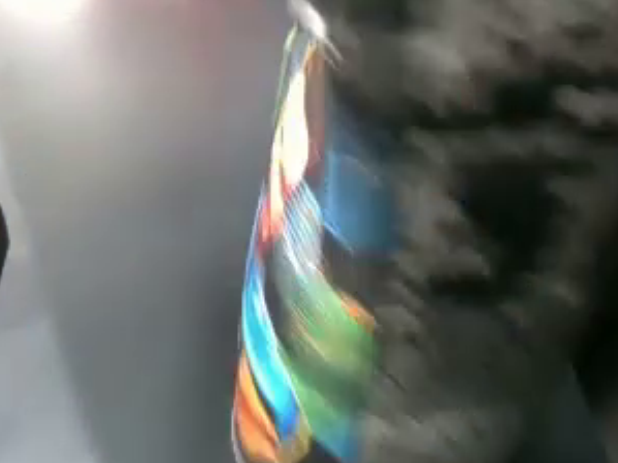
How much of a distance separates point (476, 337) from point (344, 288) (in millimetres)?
21

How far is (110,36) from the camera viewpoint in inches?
13.23

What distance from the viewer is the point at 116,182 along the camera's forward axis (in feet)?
0.88

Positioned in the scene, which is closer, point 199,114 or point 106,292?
point 106,292

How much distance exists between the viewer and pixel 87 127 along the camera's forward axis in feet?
0.95

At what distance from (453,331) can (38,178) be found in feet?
0.70

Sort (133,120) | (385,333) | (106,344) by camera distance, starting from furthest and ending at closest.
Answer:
(133,120)
(106,344)
(385,333)

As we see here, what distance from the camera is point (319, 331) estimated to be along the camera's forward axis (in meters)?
0.11

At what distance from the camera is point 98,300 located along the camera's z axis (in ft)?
0.75

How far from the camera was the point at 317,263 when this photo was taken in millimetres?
103

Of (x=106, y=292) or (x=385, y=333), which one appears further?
(x=106, y=292)

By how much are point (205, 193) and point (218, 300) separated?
0.176ft

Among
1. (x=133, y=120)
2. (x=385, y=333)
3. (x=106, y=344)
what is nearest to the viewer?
(x=385, y=333)

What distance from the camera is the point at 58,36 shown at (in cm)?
33.6

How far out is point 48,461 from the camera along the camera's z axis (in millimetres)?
186

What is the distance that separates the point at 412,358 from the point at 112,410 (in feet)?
0.41

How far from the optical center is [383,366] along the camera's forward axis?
10.8 cm

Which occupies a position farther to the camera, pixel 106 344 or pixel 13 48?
pixel 13 48

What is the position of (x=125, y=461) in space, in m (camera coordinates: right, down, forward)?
(-0.053, 0.067, 0.188)

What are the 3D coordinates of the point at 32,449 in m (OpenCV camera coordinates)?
(-0.081, 0.064, 0.188)

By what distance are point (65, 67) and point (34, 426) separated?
0.19m

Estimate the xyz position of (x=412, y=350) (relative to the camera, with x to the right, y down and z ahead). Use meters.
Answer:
(0.015, 0.018, 0.104)
